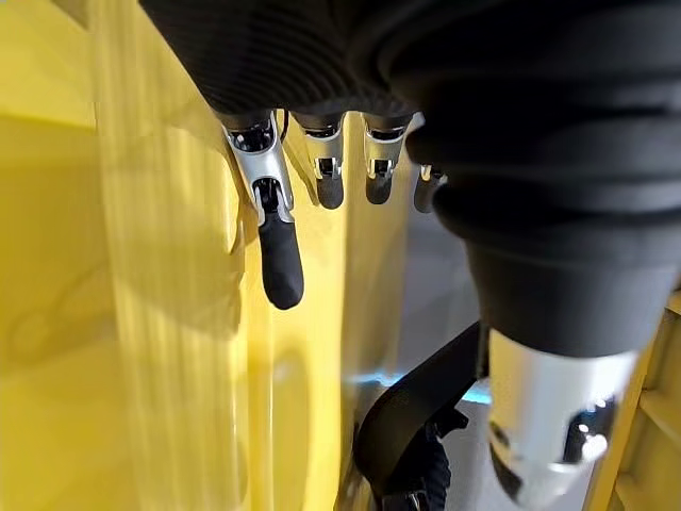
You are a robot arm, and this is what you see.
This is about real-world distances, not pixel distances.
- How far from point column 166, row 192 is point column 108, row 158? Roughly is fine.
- The distance of point column 108, row 158 from point column 166, row 192 is about 1 inch.
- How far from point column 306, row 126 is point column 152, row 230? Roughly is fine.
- The distance of point column 152, row 230 from point column 306, row 126 is about 3 inches.
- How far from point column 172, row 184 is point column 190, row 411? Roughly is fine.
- The distance of point column 190, row 411 from point column 172, row 184 is about 4 inches.
